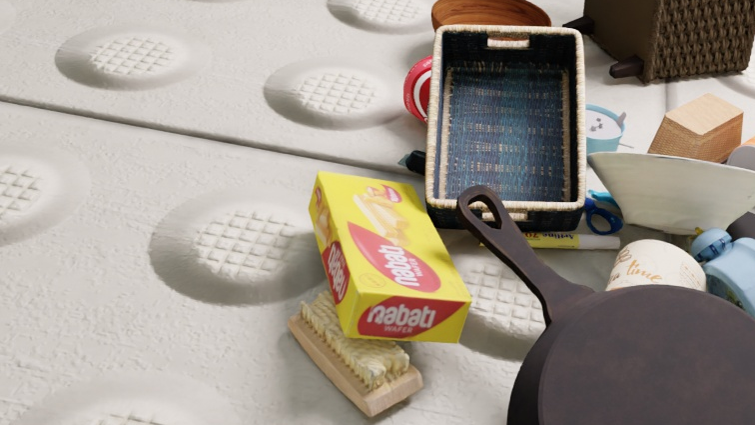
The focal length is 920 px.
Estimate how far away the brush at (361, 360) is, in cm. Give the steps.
Opposite edges: (303, 301), (403, 400)
Physical size across the view ≈ 10.7 cm
Apparent size = √((403 - 303)² + (400 - 301)²) = 141 px
Distance from the camera = focal length · physical size / apparent size = 920 · 10.7 / 141 = 69.8 cm
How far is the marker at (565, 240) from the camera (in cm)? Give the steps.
Opposite edges: (526, 241), (620, 242)
Physical size across the view ≈ 8.8 cm
Apparent size = √((620 - 526)² + (242 - 241)²) = 94 px
Distance from the camera = focal length · physical size / apparent size = 920 · 8.8 / 94 = 86.1 cm
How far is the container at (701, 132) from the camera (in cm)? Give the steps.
Opposite edges: (652, 141), (741, 141)
Physical size across the view ≈ 9.8 cm
Apparent size = 741 - 652 = 89 px
Distance from the camera = focal length · physical size / apparent size = 920 · 9.8 / 89 = 101.3 cm
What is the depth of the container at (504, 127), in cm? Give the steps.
Opposite edges: (523, 26), (523, 230)
Physical size across the view ≈ 19.4 cm
Apparent size = 230 - 26 = 204 px
Distance from the camera = focal length · physical size / apparent size = 920 · 19.4 / 204 = 87.5 cm
